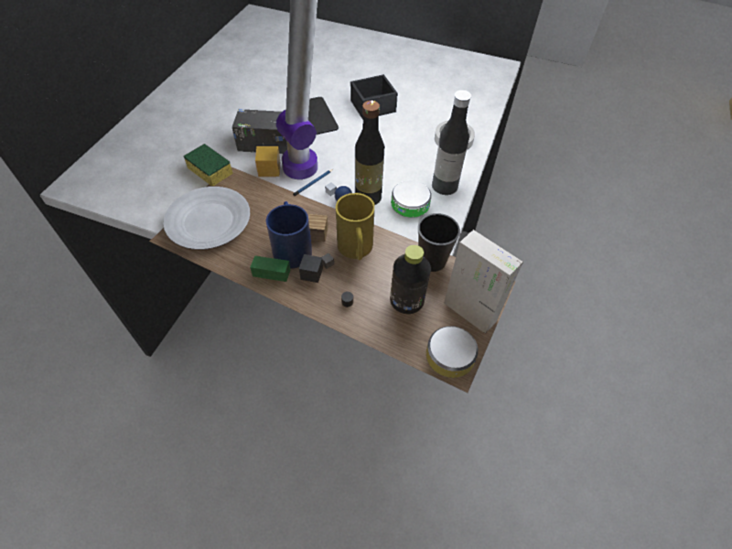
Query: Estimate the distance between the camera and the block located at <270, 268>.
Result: 0.93 m
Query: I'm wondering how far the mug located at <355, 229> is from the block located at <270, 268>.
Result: 0.18 m
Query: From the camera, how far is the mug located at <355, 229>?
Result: 0.92 m
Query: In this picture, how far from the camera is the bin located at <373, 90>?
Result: 1.30 m
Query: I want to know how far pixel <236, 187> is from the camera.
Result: 1.10 m
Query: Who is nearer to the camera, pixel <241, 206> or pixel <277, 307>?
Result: pixel <241, 206>
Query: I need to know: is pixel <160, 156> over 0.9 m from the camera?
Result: yes
